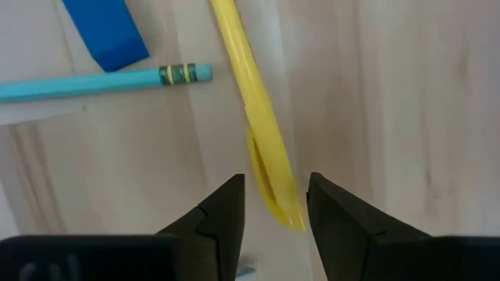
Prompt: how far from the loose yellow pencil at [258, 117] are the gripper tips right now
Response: 30 millimetres

